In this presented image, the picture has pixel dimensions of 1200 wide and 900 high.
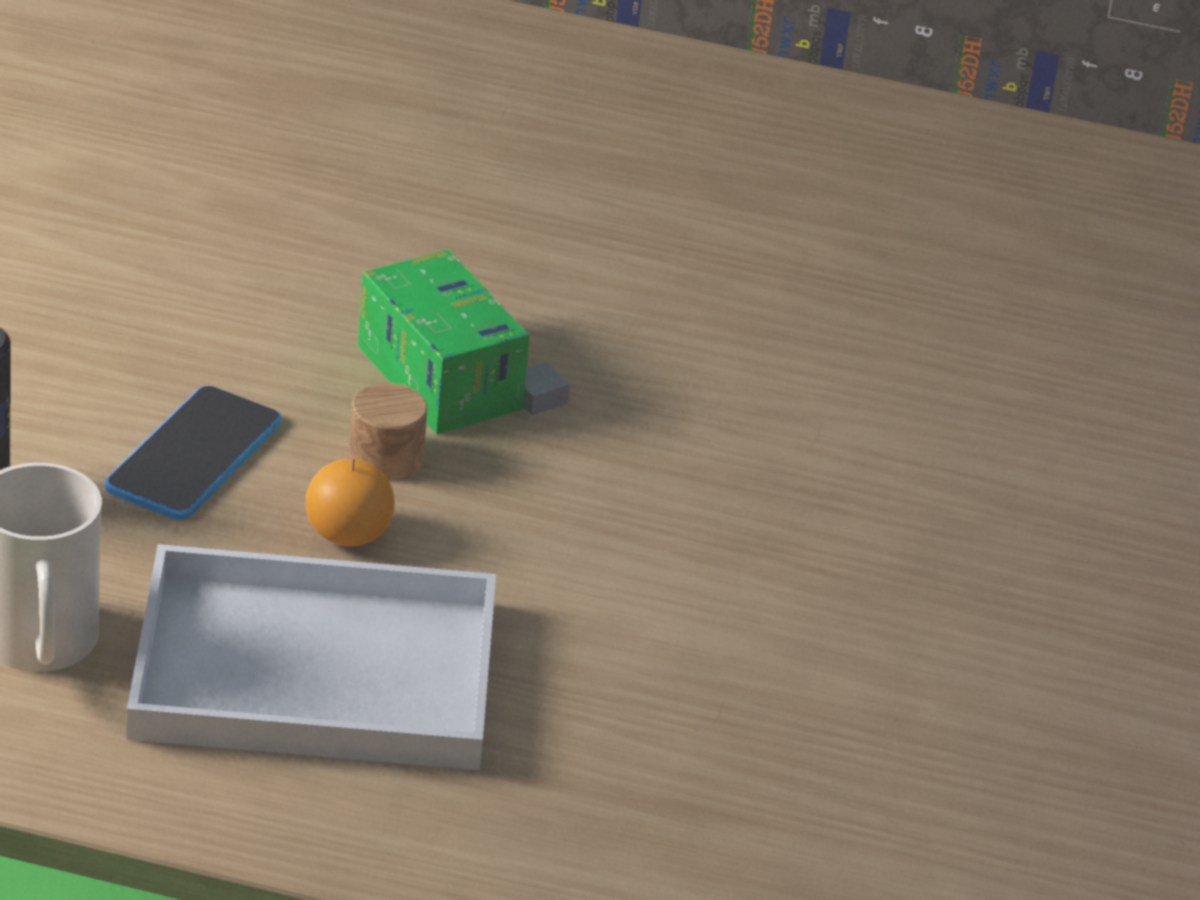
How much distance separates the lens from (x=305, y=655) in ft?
9.06

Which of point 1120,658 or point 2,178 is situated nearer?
point 1120,658

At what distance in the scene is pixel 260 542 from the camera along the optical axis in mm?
2856

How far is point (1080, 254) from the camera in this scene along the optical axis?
322.9 centimetres

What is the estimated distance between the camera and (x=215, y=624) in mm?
2778

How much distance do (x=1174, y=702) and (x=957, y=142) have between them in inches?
27.08

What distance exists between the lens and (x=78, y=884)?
12.386 ft

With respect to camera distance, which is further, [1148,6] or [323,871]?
[1148,6]

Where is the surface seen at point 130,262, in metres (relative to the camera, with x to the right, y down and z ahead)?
(-0.352, -0.141, 3.108)

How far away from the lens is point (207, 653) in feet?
9.03

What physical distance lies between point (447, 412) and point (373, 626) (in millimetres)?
230

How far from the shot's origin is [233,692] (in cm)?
272.5

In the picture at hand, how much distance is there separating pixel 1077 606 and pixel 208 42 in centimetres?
92.1

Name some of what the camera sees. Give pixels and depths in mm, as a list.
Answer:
- tray (313, 657): 2760 mm
- box (443, 339): 2949 mm

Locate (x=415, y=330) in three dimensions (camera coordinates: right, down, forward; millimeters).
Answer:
(-132, -85, 2956)

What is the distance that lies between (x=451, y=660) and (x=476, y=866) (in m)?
0.20

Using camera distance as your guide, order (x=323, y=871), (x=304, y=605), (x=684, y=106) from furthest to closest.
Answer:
(x=684, y=106), (x=304, y=605), (x=323, y=871)

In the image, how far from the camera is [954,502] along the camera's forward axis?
2.96 m
